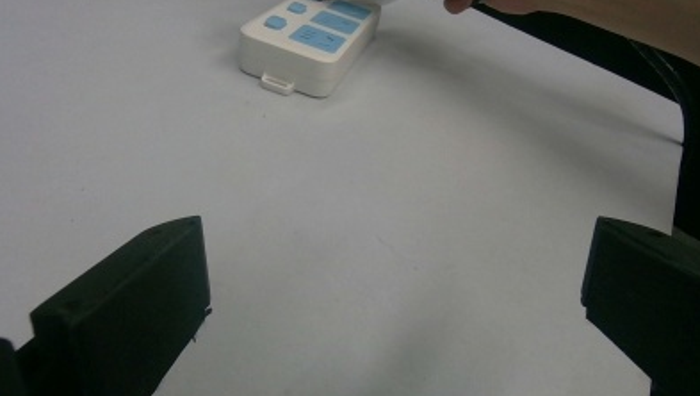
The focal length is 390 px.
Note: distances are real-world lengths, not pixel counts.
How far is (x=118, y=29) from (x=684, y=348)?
1.131 ft

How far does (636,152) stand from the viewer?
34.0 centimetres

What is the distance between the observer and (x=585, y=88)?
1.388 ft

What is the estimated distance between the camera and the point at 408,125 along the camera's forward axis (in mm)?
279

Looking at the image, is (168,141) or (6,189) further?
(168,141)

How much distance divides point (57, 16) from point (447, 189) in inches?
11.51

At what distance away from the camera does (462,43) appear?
429 mm

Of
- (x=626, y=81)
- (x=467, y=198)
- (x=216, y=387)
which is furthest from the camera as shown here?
(x=626, y=81)

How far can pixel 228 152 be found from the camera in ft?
0.706

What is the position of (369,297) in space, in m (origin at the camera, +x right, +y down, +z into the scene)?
(0.009, 0.044, 0.170)

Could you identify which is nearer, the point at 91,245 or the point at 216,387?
the point at 216,387

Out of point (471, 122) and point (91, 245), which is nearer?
point (91, 245)

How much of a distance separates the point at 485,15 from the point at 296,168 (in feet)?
1.482

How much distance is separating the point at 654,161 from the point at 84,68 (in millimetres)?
447

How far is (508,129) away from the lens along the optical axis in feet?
1.021

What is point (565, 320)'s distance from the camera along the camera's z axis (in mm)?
185

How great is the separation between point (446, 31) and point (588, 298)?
426mm

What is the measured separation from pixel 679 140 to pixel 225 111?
438 millimetres

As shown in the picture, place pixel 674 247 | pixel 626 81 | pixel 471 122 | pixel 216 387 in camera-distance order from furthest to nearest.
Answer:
1. pixel 626 81
2. pixel 471 122
3. pixel 216 387
4. pixel 674 247

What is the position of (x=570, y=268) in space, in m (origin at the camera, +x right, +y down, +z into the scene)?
(0.124, 0.040, 0.213)

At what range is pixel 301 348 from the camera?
14.6 centimetres

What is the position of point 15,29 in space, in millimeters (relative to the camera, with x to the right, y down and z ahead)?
(-213, -107, 253)

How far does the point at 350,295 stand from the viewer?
16.8 centimetres
